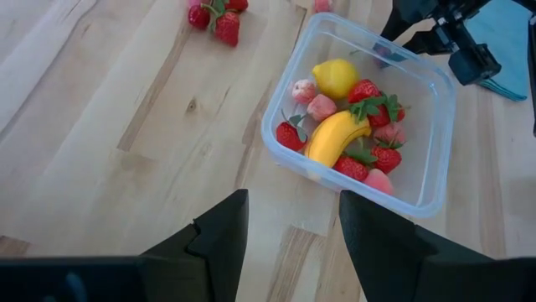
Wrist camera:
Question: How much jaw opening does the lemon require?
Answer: Approx. 4.7 centimeters

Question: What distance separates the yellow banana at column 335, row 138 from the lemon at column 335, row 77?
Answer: Approx. 7.1 centimeters

